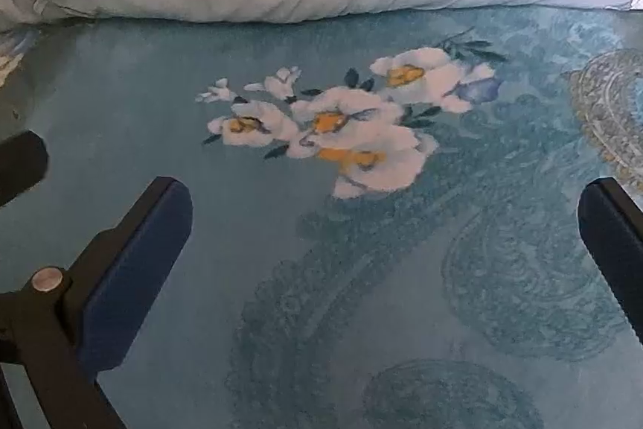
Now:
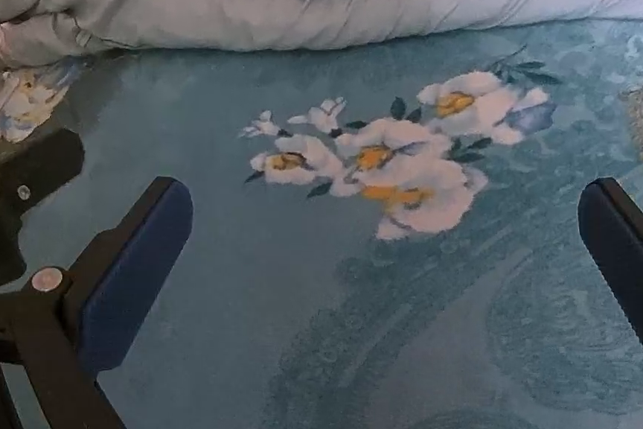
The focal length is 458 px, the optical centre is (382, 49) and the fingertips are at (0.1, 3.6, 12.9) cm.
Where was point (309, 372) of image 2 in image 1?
[272, 322]
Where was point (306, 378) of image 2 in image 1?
[270, 329]
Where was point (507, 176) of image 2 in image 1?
[456, 141]
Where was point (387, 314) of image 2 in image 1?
[347, 266]
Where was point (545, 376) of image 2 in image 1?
[502, 325]
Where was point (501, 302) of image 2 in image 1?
[455, 255]
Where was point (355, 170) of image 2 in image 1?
[310, 133]
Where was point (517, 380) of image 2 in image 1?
[476, 329]
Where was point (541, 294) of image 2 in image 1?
[492, 249]
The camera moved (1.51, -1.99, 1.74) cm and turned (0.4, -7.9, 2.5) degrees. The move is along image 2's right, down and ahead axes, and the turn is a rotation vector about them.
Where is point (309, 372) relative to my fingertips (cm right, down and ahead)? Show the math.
Same point in image 1: (272, 322)
Lens distortion: too large to triangulate
Depth by eye: about 19.6 cm
Right of the camera: about -3.9 cm
Down from the camera: about 17.0 cm
From the fingertips = (right, down, depth) - fingertips = (-3.9, 17.0, 19.6) - (0.1, 3.6, 12.9) = (-4.0, 13.4, 6.7) cm
Is that point where the fingertips would close? no
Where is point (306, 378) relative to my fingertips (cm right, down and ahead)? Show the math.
Same point in image 1: (270, 329)
Lens distortion: too large to triangulate
Depth by eye: about 19.3 cm
Right of the camera: about -4.0 cm
Down from the camera: about 17.3 cm
From the fingertips = (right, down, depth) - fingertips = (-4.0, 17.3, 19.3) - (0.1, 3.6, 12.9) = (-4.1, 13.7, 6.4) cm
Is that point where the fingertips would close? no
